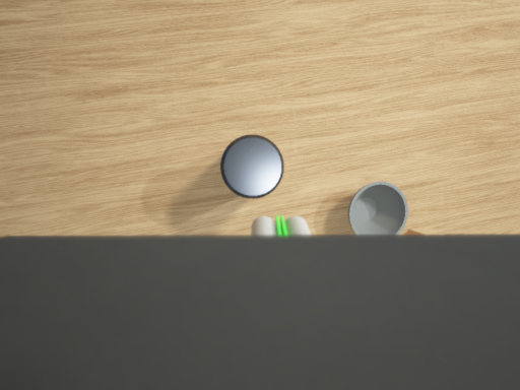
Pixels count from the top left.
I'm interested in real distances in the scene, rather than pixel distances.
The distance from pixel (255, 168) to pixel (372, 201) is 24.0cm.
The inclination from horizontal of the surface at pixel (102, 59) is 0 degrees.
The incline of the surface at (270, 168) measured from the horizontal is 0 degrees.
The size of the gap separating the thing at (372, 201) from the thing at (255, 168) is 12.5cm.
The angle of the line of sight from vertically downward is 9 degrees.
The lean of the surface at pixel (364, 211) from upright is 90 degrees.
